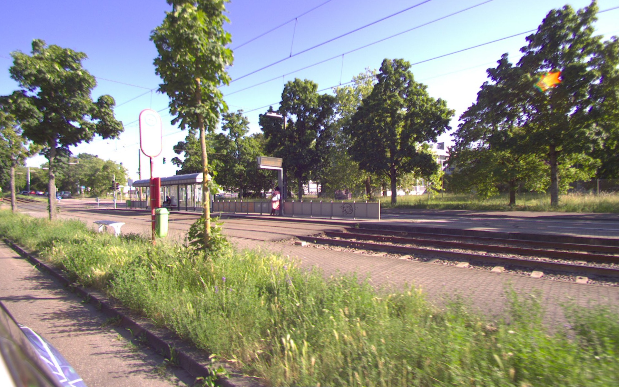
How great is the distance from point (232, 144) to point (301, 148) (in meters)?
13.2

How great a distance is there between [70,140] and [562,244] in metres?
16.8

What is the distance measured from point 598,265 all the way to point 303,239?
7378 mm

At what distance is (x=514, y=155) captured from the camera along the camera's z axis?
1028 inches

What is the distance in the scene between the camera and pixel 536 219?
16.9 meters

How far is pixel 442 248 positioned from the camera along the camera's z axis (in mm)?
8956

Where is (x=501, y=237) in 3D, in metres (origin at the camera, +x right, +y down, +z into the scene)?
(6.19, 1.37, 10.12)

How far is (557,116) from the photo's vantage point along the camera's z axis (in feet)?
62.5

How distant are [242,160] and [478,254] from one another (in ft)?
129

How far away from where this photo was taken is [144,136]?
8.07m

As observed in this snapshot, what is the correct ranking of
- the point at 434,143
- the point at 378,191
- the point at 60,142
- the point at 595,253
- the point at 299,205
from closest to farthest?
the point at 595,253
the point at 60,142
the point at 299,205
the point at 434,143
the point at 378,191

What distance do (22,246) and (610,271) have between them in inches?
571

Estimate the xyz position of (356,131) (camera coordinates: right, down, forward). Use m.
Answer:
(4.45, -5.10, 27.59)

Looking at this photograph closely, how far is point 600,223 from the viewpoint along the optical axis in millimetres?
14027

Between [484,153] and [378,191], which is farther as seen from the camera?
[378,191]

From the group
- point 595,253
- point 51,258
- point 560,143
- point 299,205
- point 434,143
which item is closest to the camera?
point 51,258

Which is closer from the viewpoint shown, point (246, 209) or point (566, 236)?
point (566, 236)

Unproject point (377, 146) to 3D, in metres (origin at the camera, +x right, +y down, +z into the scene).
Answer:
(6.18, -3.83, 27.52)

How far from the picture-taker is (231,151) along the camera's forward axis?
4547 cm

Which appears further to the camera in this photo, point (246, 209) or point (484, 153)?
point (484, 153)

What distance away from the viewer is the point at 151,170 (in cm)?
819

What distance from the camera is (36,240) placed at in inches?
390

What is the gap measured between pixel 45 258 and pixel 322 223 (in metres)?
10.2
